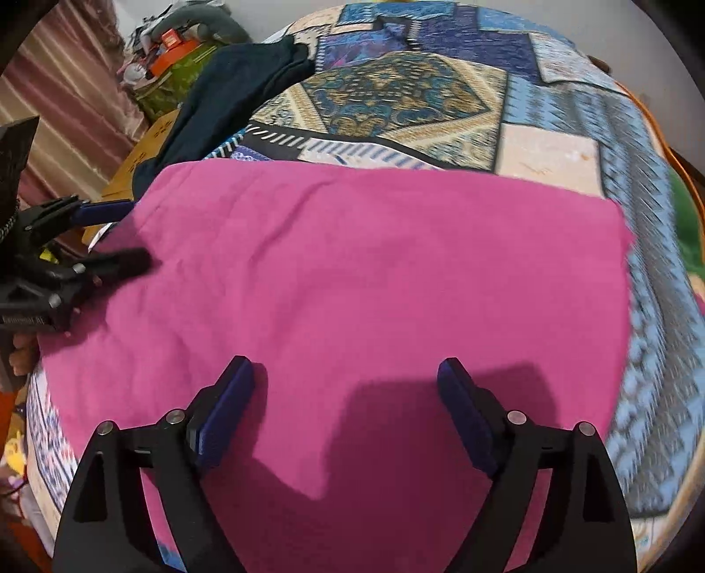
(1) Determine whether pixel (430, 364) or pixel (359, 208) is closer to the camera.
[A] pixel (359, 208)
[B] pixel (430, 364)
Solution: B
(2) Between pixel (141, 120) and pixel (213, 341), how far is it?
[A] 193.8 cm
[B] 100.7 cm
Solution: A
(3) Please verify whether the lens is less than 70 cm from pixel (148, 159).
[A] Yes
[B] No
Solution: A
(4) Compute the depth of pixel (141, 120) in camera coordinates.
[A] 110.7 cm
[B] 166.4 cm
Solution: A
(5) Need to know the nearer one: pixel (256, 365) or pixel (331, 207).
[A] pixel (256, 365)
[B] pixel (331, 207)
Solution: A
